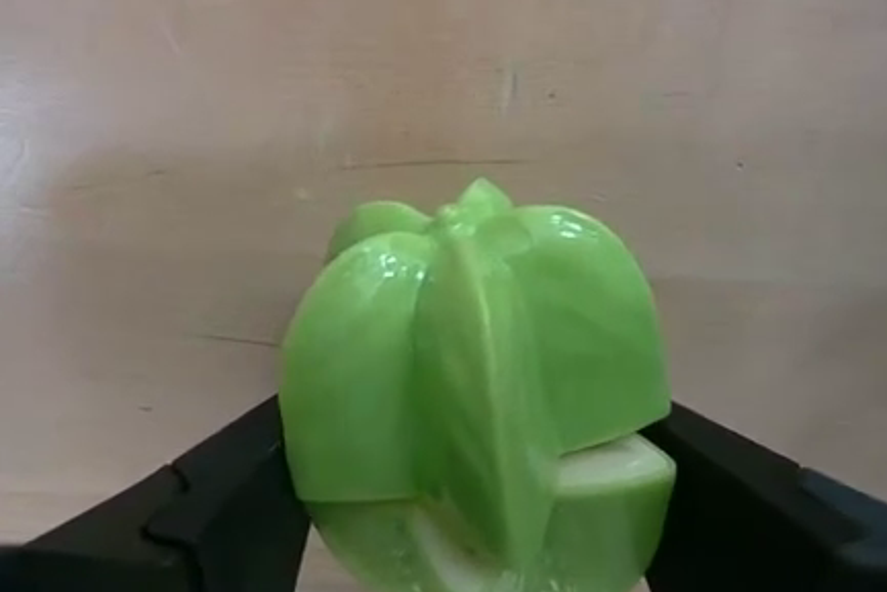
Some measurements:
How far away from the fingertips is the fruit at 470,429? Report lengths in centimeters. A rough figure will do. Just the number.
3
